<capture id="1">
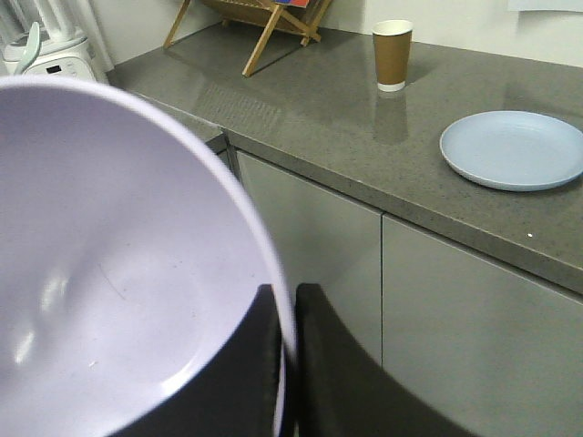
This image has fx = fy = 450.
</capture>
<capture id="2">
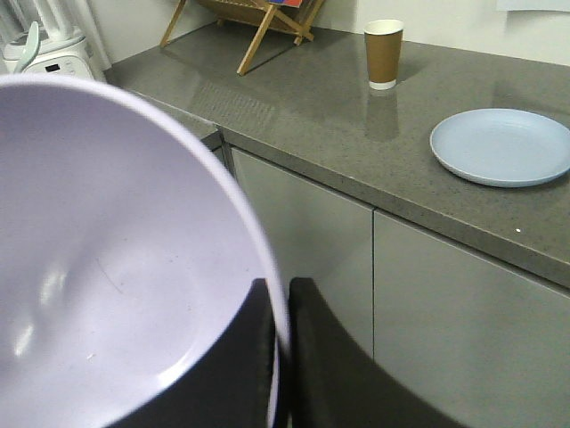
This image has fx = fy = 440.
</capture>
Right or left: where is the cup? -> right
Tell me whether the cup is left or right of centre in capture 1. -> right
